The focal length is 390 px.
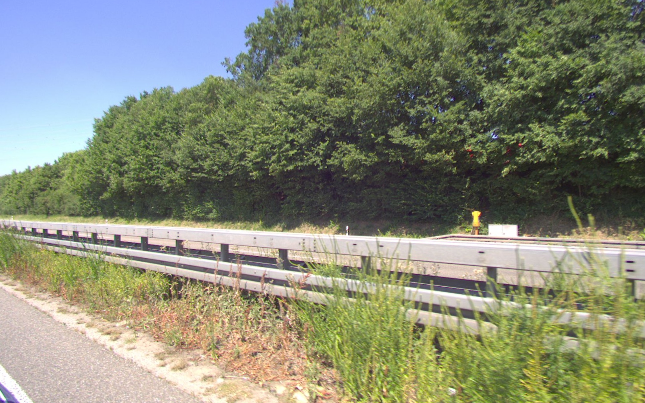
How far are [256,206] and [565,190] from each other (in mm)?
26330

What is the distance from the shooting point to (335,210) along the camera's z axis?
32.2 m

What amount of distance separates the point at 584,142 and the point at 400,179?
455 inches

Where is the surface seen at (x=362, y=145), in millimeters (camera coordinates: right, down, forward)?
(2820, -3859, 27925)

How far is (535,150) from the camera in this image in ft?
67.5

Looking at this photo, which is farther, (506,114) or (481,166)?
(481,166)

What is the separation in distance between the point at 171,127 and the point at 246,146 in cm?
1730

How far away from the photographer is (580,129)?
19762 mm

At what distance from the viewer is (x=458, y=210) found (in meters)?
26.2

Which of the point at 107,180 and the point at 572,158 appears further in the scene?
the point at 107,180

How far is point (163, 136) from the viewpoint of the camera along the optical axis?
4762 cm

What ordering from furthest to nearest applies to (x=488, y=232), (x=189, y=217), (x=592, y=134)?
(x=189, y=217) → (x=488, y=232) → (x=592, y=134)

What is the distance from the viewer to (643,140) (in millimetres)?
18709

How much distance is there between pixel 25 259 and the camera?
8.93m

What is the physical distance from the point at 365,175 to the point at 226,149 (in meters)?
16.0

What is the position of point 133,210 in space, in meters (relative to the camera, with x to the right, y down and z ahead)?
(-28.13, 1.34, 57.02)

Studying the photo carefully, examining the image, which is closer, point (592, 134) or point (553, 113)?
point (592, 134)

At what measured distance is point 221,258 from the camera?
13.3m

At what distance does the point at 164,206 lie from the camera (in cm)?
5077

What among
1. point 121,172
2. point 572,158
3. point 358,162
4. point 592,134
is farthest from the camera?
point 121,172

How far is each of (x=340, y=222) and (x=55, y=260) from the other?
79.9 ft

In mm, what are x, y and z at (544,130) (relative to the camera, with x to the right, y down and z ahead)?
(11832, -3673, 21172)

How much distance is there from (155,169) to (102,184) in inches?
641
